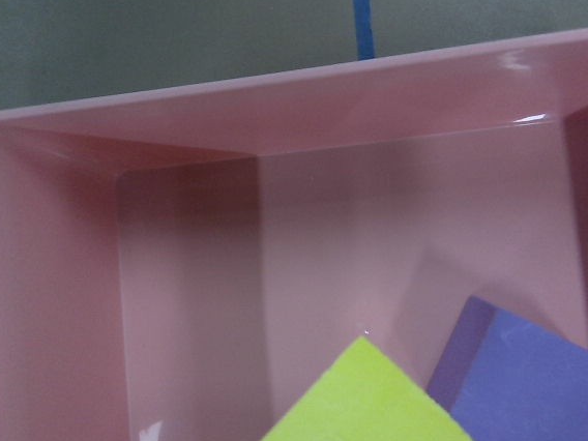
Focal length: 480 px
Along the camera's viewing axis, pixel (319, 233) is 28.6 cm out.
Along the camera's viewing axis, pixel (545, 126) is 26.6 cm out.
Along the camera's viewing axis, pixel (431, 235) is 27.4 cm out.
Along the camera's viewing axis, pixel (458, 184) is 27.3 cm out.
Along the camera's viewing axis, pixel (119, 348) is 29.9 cm out.
